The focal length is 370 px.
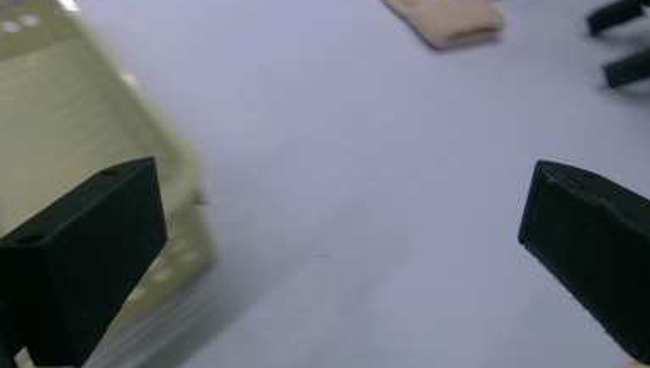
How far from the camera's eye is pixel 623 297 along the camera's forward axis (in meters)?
0.06

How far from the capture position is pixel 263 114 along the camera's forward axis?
0.27 m

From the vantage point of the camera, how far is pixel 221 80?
11.56 inches

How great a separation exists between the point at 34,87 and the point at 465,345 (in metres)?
0.34

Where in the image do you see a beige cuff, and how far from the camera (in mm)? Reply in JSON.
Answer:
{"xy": [447, 17], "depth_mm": 325}

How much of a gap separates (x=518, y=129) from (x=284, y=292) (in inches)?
8.28

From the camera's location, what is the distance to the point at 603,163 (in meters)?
0.26

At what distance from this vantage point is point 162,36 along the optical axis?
325 mm

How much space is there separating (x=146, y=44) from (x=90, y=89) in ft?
0.22

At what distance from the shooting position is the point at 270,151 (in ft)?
0.83

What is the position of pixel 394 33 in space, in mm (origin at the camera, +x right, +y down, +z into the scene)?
(65, -142, 344)

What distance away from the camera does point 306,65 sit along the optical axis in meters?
0.31

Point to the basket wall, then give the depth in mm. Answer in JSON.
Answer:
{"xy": [61, 131], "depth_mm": 252}

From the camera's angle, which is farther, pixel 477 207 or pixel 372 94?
pixel 372 94

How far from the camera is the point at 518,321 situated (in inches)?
7.73

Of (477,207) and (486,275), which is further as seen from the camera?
(477,207)

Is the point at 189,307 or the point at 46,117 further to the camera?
the point at 46,117

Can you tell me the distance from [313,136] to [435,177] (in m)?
0.09

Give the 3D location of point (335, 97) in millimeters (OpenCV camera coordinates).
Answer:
(8, -68, 289)
